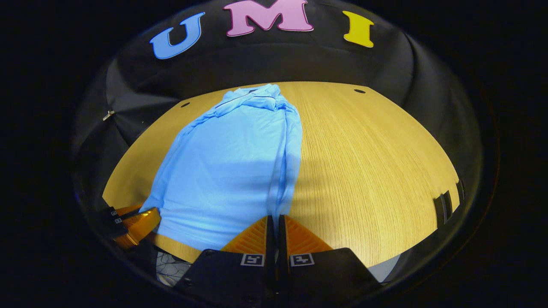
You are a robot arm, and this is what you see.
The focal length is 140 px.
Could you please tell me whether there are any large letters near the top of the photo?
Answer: Yes, there are large colourful letters near the top.
Guess how far the spot at [367, 206] is from the lens. I need it in mm.
Answer: Around 138 mm.
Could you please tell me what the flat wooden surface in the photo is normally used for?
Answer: It looks like a tabletop, which is normally used for placing and working on things.
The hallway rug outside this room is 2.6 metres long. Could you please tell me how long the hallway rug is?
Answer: 2.6 metres
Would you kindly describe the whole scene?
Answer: A light blue piece of fabric, which looks like a garment, lies on a wood-grain table seen through a wide, rounded lens. Orange and black gripper fingers reach in from the bottom, with another orange and black gripper part at the left. Dark material surrounds the table, and the colourful letters U, M and I stand out at the top.
What's the distance to the shirt at pixel [227, 170] from the camera position? I need it in mm.
Answer: Somewhere near 204 mm.
